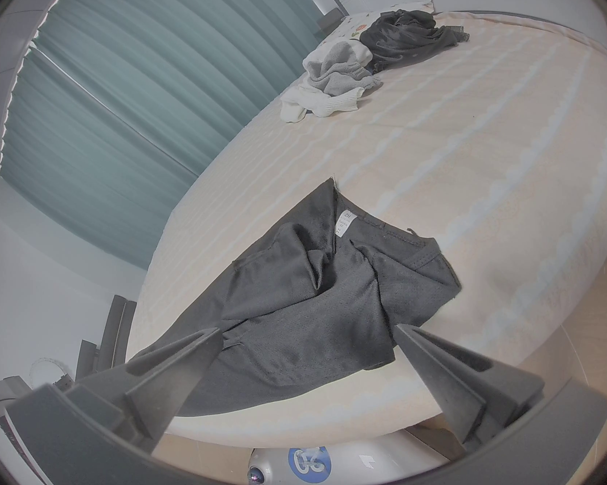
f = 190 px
- more distant: pixel (296, 403) or pixel (229, 379): pixel (229, 379)
- more distant: pixel (274, 110) or pixel (222, 111): pixel (222, 111)
- more distant: pixel (364, 190) or pixel (239, 85): pixel (239, 85)
- pixel (189, 137) z distance from camera (inches): 50
- pixel (229, 379)–pixel (189, 137) distance (inches): 68
